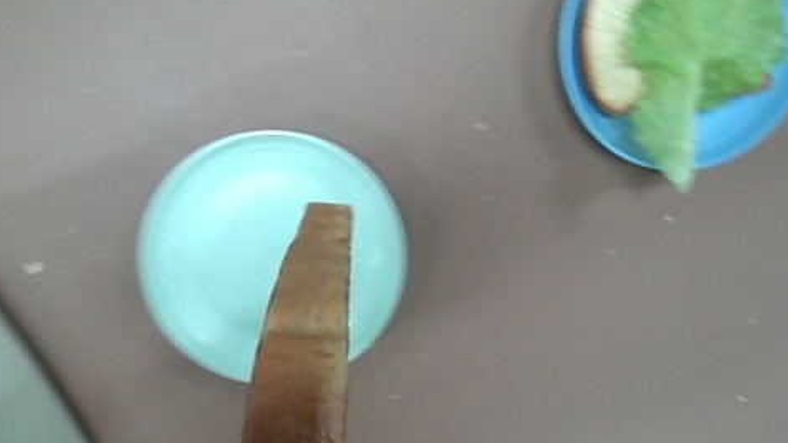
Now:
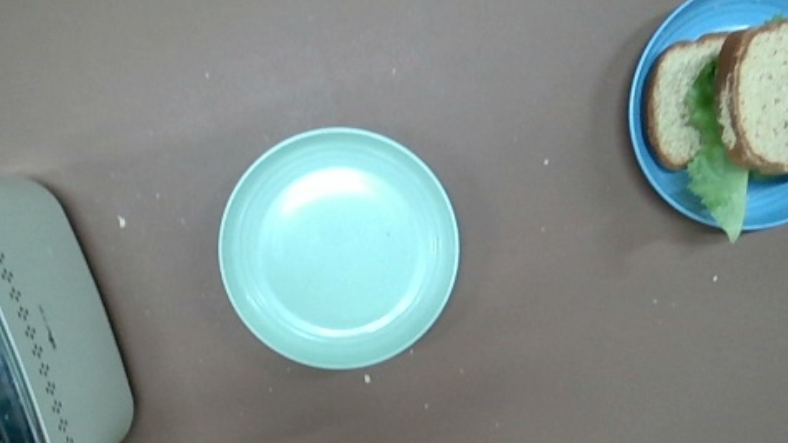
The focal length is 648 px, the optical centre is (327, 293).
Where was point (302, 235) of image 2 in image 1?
[233, 249]
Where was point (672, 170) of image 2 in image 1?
[614, 116]
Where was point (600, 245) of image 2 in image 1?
[548, 204]
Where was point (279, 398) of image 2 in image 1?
[241, 416]
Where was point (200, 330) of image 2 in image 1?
[145, 363]
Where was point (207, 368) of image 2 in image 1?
[161, 400]
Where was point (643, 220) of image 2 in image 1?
[590, 171]
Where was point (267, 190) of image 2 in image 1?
[185, 209]
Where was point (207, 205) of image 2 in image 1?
[123, 234]
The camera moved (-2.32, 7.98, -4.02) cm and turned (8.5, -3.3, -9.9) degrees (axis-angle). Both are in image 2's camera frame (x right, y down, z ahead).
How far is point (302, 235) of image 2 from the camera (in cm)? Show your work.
Match in image 1: (233, 249)
Lens distortion: small
Corrected for the turn = (233, 249) rotated by (-8.5, 3.3, 9.9) degrees = (271, 333)
Parallax in y = 333 − 235 = 98 px
Pixels from centre = 333 − 293 = 40 px
Depth = (focal length × move down − pixels from centre × move ahead) / parallax = (648 × 7.98 − 40 × (-4.02)) / 98 = (5171.04 − (-160.8)) / 98 = 5331.84 / 98 = 54.4 cm
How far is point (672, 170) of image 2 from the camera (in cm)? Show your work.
Match in image 1: (614, 116)
Lens distortion: small
Corrected for the turn = (614, 116) rotated by (-8.5, 3.3, 9.9) degrees = (671, 267)
Parallax in y = 267 − 170 = 97 px
Pixels from centre = 267 − 293 = -26 px
Depth = (focal length × move down − pixels from centre × move ahead) / parallax = (648 × 7.98 − (-26) × (-4.02)) / 97 = (5171.04 − 104.52) / 97 = 5066.52 / 97 = 52.2 cm
